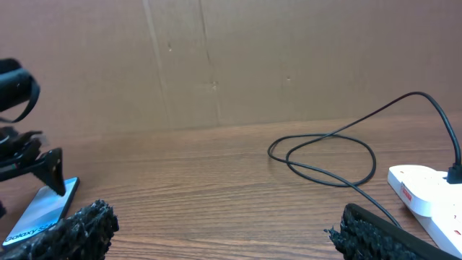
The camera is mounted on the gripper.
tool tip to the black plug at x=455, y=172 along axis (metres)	0.153
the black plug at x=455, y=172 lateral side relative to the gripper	right
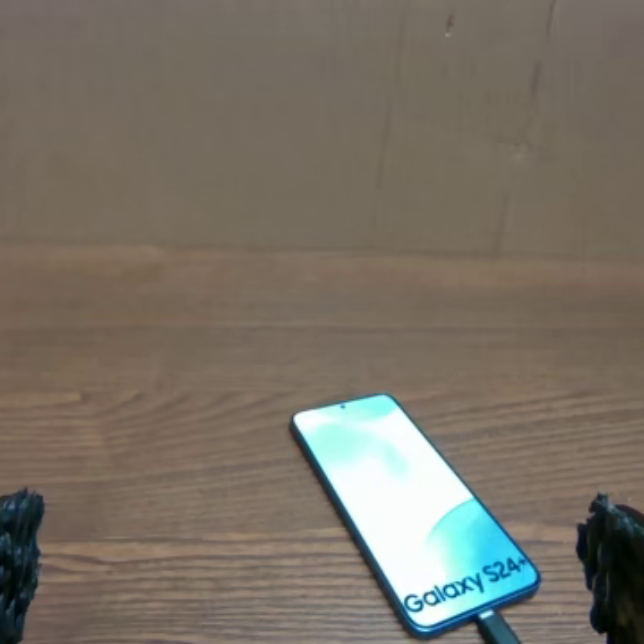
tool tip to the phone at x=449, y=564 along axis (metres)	0.131
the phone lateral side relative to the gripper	right
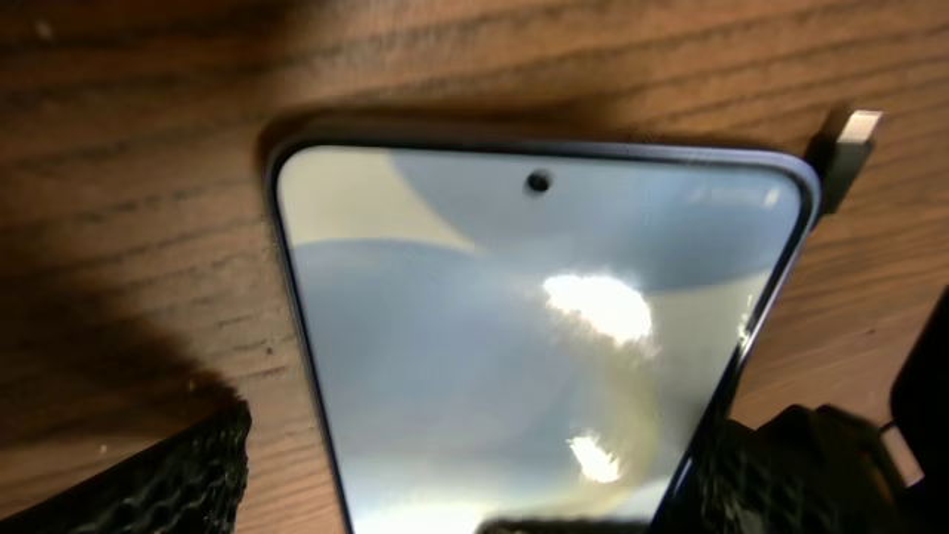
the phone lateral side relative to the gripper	right
